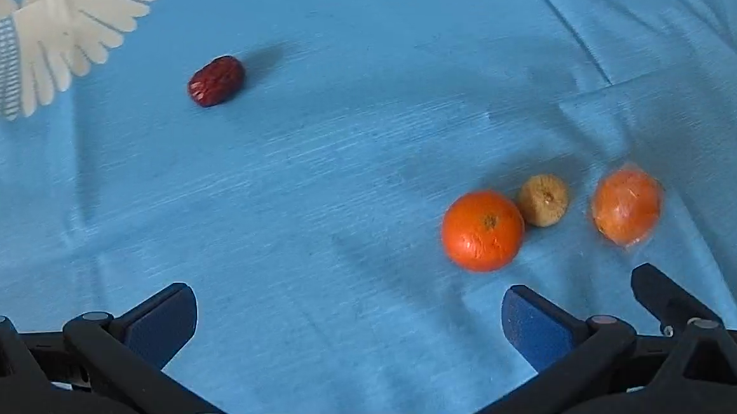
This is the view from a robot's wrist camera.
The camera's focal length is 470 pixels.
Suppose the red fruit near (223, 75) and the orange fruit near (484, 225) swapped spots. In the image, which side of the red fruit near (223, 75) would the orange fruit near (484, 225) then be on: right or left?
left
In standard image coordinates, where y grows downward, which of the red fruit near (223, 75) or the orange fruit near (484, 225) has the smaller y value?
the red fruit
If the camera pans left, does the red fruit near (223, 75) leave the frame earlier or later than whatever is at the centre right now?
later
